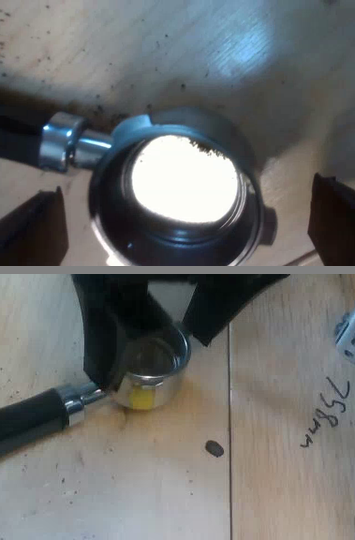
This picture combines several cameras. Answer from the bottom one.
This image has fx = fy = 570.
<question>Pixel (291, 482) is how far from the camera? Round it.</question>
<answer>About 36 cm.</answer>
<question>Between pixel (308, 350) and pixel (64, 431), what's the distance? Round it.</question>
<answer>About 19 cm.</answer>
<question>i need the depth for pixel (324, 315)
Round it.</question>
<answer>About 45 cm.</answer>
